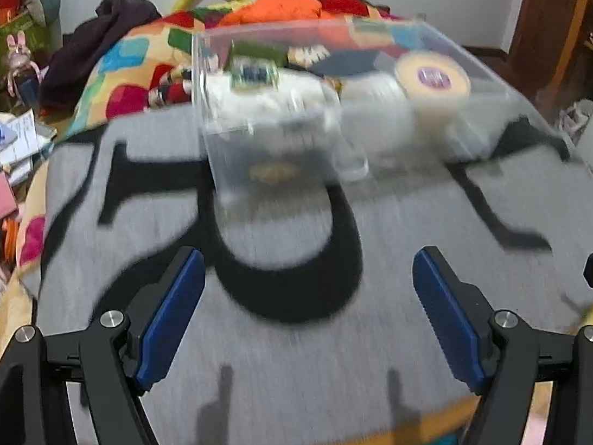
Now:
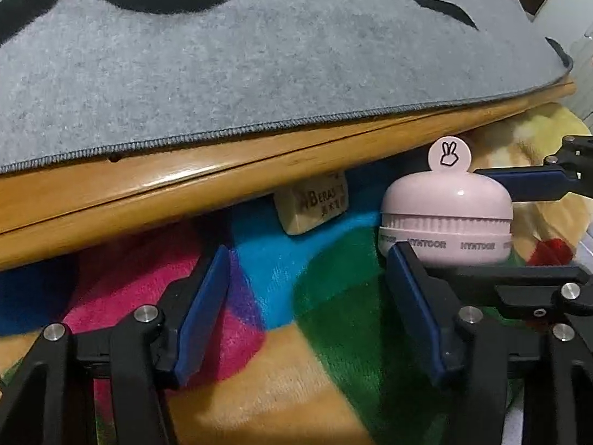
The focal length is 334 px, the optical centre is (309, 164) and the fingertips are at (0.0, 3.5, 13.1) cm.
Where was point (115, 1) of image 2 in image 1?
[247, 304]
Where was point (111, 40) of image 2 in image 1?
[255, 352]
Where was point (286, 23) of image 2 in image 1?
[398, 323]
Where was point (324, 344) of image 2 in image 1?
out of view
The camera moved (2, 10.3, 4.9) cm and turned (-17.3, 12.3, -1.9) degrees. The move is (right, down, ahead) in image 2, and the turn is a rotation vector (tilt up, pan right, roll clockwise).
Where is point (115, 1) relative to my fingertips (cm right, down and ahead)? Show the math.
In image 1: (247, 304)
Lens distortion: too large to triangulate
Depth ≈ 13.1 cm
Right of the camera ≈ -9.7 cm
Down from the camera ≈ -8.1 cm
From the fingertips = (right, down, depth) − fingertips = (-9.7, -8.1, 13.1) − (0.0, 3.5, 13.1) = (-9.7, -11.6, 0.0) cm
Is that point where the fingertips would close? no
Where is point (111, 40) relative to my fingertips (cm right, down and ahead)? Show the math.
In image 1: (255, 352)
Lens distortion: too large to triangulate
Depth ≈ 11.9 cm
Right of the camera ≈ -8.6 cm
Down from the camera ≈ -5.4 cm
From the fingertips = (right, down, depth) − fingertips = (-8.6, -5.4, 11.9) − (0.0, 3.5, 13.1) = (-8.6, -8.9, -1.2) cm
Is that point where the fingertips would close? no
